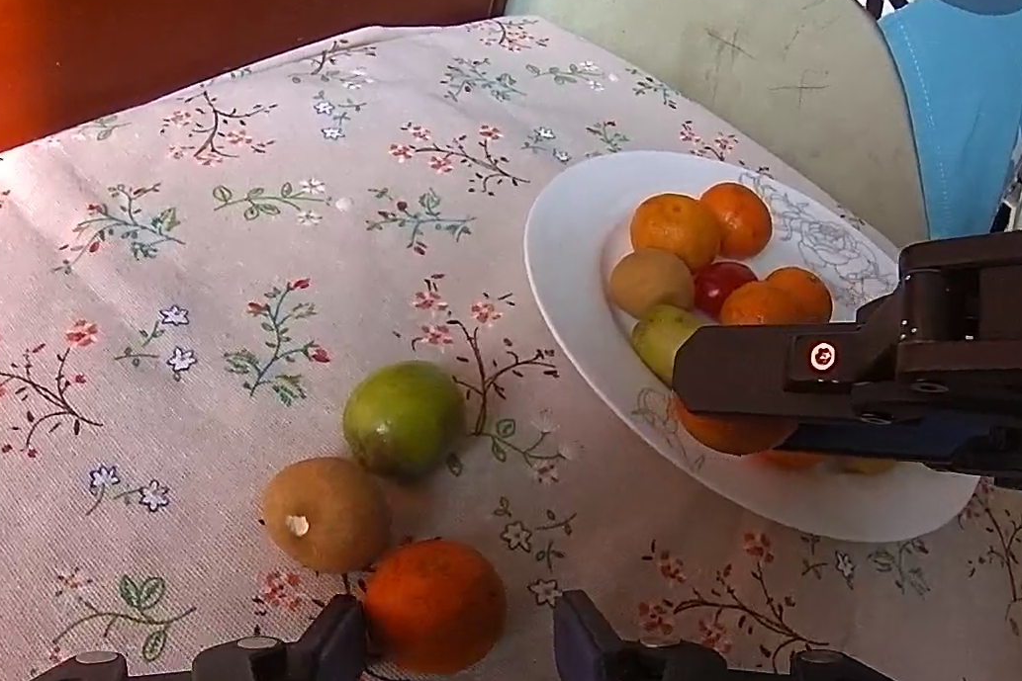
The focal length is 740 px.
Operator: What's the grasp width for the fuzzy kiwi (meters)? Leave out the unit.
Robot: 0.030
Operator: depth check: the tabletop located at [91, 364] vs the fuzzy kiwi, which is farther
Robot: tabletop
